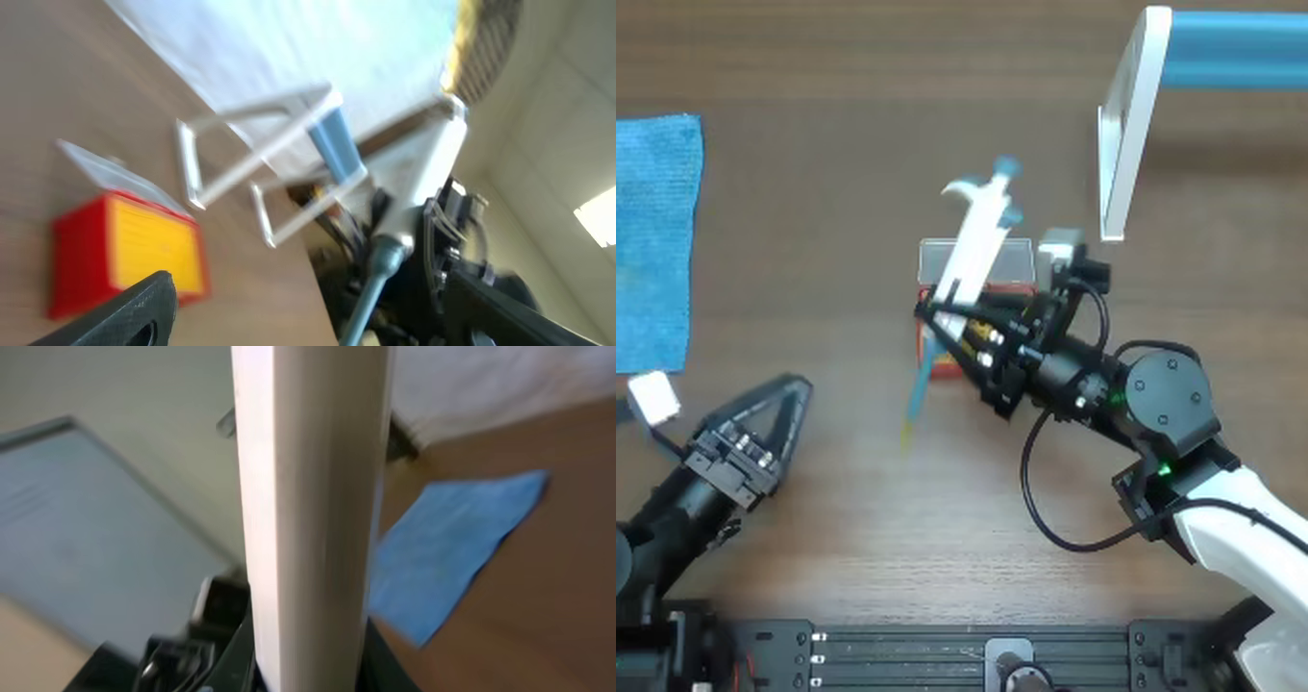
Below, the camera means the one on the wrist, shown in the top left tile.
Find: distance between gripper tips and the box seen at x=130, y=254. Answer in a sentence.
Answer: The Euclidean distance from the gripper fingertips to the box seen at x=130, y=254 is 20.0 centimeters.
